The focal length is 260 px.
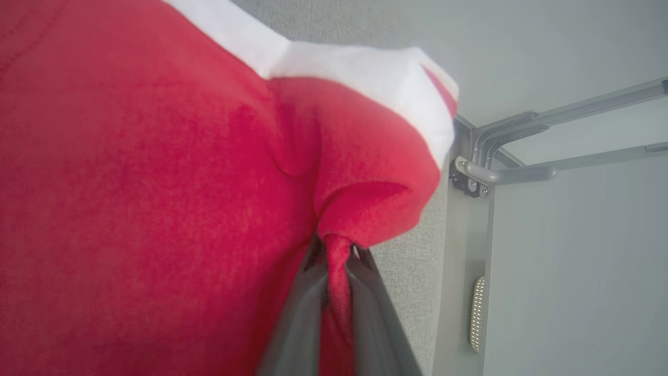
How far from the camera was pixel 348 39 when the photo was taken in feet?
0.525

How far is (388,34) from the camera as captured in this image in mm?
182
